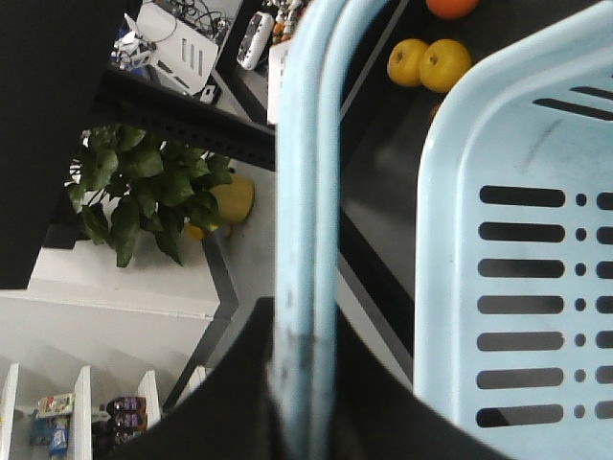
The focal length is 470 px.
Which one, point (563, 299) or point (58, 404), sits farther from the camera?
point (58, 404)

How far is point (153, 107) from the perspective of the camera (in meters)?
0.822

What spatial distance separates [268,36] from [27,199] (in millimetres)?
1089

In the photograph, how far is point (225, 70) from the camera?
61.62 inches

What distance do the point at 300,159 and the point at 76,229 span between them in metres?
0.433

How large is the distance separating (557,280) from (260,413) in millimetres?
204

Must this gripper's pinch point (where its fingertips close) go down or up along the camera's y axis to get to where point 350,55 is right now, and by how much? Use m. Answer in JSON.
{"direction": "up", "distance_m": 0.059}

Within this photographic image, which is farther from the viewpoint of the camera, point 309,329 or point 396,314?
point 396,314

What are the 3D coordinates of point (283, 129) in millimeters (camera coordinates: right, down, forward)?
(-2, -15, 86)

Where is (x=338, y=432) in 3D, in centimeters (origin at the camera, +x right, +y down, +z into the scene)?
(0.6, 3.0, 6.6)

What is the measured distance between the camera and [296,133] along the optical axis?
8.5cm

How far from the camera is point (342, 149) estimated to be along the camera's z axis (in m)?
0.913

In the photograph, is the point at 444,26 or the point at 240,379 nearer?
the point at 240,379

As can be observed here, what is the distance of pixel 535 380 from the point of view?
0.232 metres

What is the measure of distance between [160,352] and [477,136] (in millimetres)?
2498

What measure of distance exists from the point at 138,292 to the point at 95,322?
22.7 centimetres

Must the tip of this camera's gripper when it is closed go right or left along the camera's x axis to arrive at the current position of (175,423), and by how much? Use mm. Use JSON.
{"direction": "left", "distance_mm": 17}

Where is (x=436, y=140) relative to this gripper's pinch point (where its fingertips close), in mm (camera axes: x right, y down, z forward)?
(63, -61, 93)

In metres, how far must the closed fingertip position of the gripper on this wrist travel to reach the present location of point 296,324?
0.038

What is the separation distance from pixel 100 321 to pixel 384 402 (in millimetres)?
2366

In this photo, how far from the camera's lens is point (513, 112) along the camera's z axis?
0.203 metres

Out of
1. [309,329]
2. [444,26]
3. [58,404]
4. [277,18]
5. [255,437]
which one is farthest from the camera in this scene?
[58,404]

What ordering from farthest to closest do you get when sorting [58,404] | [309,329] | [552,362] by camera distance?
[58,404]
[552,362]
[309,329]

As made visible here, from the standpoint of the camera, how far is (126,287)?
221.0cm

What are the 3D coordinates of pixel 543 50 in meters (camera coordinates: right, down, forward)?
(0.081, -0.053, 0.158)

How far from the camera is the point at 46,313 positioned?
207.3 centimetres

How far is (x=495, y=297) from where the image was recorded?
219 millimetres
